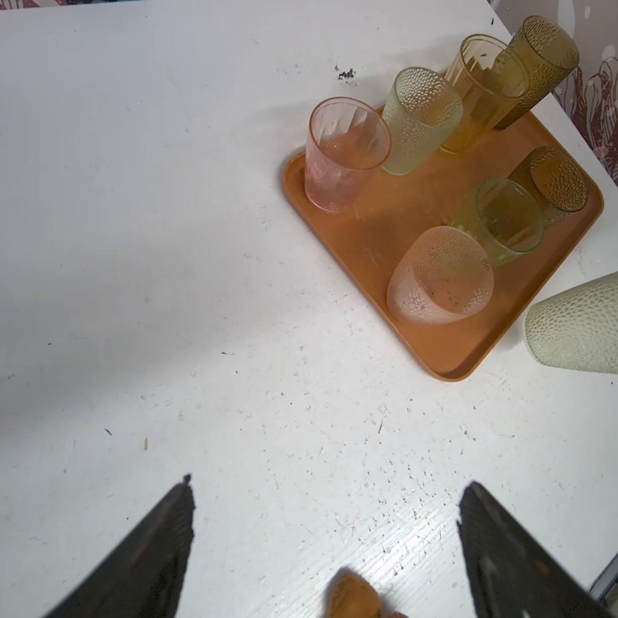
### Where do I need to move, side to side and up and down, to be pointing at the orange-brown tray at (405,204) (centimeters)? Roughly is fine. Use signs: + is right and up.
9, 0

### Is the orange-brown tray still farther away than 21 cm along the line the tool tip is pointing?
Yes.

